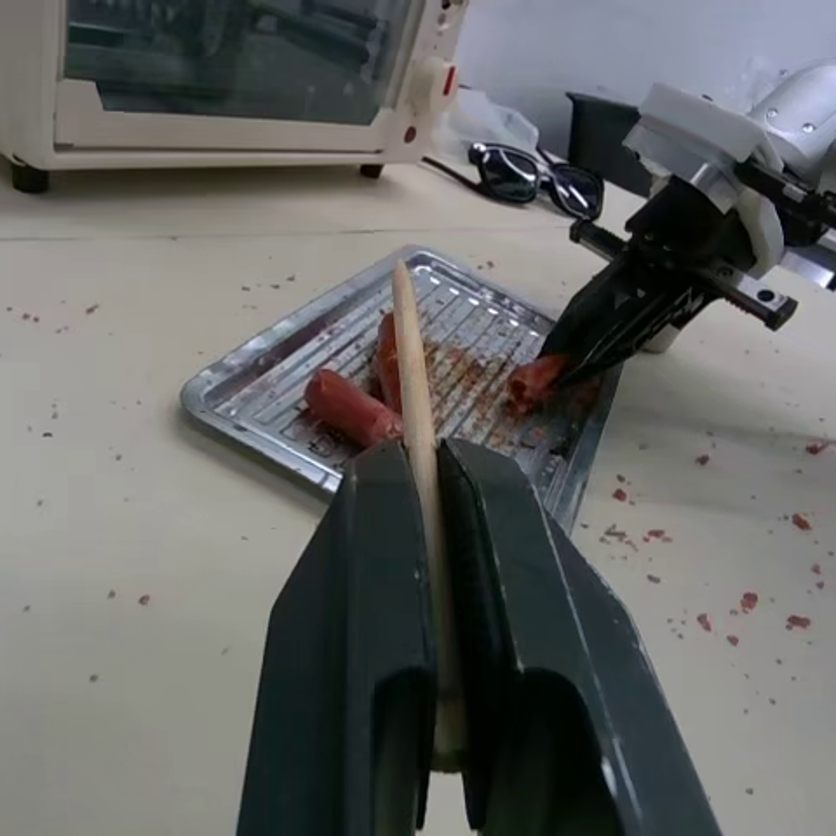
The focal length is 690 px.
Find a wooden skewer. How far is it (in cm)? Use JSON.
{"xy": [450, 744], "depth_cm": 6.6}
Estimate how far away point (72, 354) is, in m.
0.262
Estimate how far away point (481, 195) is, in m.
0.651
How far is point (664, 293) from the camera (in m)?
0.336
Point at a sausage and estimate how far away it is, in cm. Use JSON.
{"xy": [342, 404], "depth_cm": 25.7}
